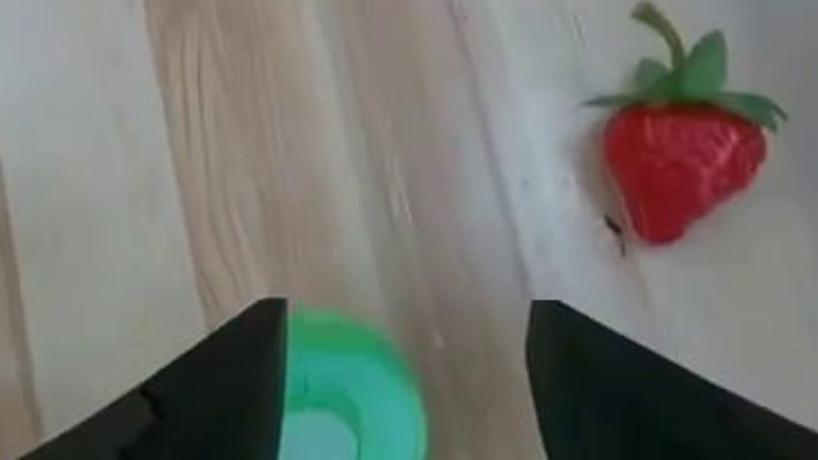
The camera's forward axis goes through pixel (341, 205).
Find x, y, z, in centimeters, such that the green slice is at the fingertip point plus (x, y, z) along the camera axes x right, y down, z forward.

(-0.8, 2.6, 3.5)

